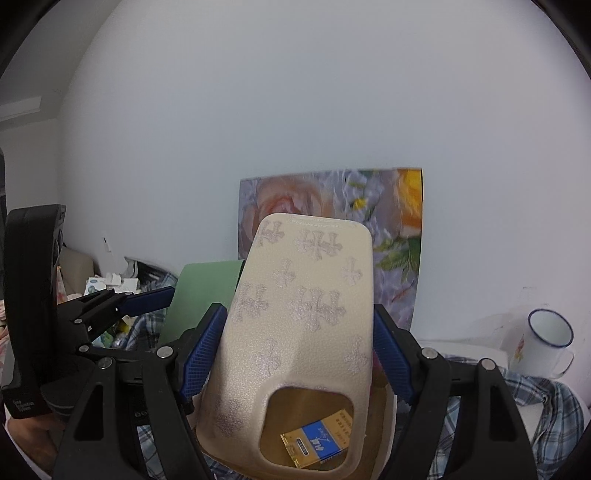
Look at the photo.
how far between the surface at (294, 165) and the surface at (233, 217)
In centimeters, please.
15.6 centimetres.
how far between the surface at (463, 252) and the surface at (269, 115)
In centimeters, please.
38.1 centimetres.
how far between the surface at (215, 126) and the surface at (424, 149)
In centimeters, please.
37.2 centimetres.
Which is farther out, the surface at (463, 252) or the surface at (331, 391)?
The surface at (463, 252).
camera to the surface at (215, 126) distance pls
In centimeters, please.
38.1 centimetres.
